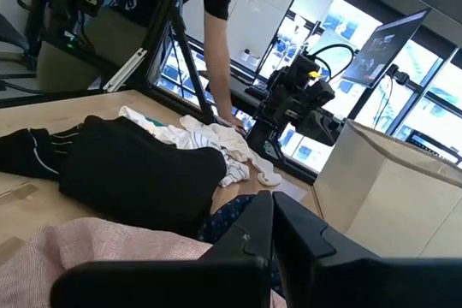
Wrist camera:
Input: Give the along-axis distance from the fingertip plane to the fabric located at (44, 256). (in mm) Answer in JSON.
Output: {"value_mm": 88}
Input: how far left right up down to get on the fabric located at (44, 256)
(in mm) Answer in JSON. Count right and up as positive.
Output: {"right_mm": -183, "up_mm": -103}
